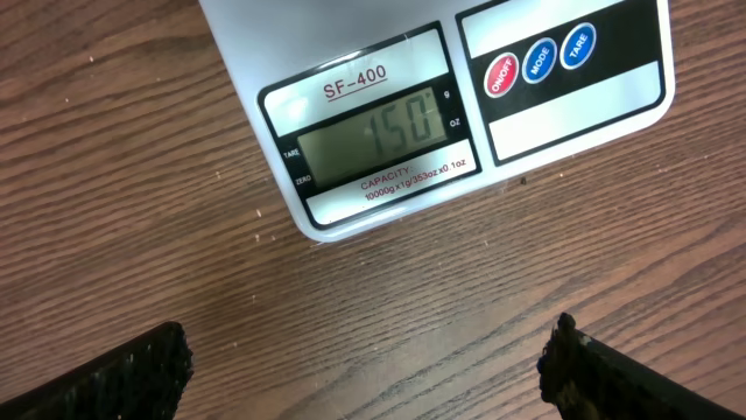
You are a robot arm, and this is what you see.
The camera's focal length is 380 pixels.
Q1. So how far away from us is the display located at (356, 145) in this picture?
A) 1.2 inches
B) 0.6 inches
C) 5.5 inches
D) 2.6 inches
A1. C) 5.5 inches

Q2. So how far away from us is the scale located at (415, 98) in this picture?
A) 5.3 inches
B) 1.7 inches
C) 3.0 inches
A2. A) 5.3 inches

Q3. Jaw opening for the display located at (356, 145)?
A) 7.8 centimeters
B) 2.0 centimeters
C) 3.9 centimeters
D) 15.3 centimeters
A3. B) 2.0 centimeters

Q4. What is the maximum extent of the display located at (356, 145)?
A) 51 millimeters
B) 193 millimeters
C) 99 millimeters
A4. A) 51 millimeters

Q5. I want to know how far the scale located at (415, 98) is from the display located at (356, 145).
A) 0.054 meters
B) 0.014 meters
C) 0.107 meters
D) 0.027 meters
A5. D) 0.027 meters

